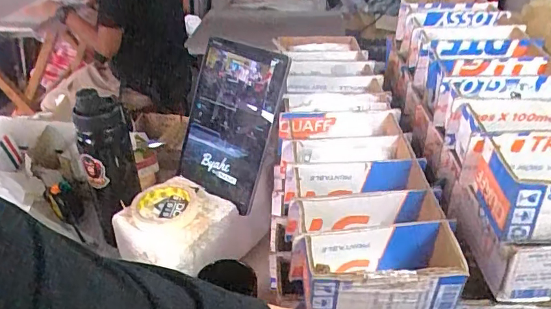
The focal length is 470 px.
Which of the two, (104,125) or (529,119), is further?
(104,125)

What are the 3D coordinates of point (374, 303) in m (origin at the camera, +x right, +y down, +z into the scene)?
(0.097, 0.146, 0.464)

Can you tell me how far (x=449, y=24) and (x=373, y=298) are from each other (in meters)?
0.582

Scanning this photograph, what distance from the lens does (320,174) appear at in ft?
1.962

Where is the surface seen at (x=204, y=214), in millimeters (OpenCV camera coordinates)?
(-108, 91, 716)

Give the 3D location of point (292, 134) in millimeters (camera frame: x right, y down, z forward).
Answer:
(26, -31, 711)

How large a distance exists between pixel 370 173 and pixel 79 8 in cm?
166.3

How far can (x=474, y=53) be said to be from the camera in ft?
2.365

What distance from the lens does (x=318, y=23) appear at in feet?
5.885

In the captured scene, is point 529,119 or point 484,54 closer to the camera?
point 529,119

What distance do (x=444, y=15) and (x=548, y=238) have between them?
519 millimetres

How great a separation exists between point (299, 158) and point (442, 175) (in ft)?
0.687

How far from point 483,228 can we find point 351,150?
0.664 feet

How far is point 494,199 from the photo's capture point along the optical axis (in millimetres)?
493

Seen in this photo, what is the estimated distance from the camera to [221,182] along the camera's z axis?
0.771m

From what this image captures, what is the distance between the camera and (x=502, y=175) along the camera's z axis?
46.7cm

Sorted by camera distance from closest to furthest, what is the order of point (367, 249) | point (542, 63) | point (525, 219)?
point (525, 219), point (367, 249), point (542, 63)

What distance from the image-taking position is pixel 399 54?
0.968 metres

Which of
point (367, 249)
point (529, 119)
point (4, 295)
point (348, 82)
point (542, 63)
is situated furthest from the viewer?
point (348, 82)

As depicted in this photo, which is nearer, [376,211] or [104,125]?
[376,211]

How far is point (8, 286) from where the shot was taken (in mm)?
219

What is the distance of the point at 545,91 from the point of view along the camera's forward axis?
24.66 inches

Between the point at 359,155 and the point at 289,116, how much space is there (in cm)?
11.7
